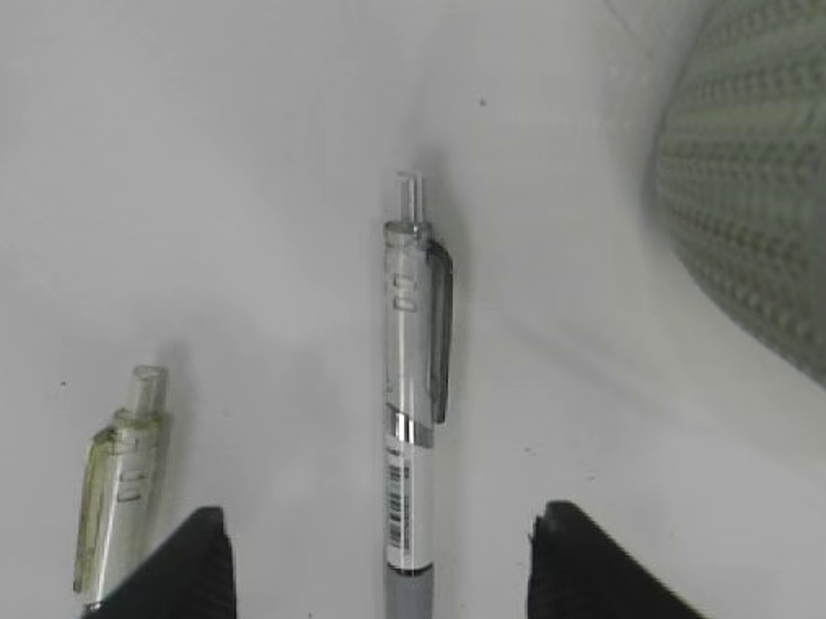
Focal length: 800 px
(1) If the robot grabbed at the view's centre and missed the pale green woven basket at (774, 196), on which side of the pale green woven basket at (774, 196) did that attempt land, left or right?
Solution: Left.
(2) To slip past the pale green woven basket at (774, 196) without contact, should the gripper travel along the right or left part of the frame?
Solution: Left.
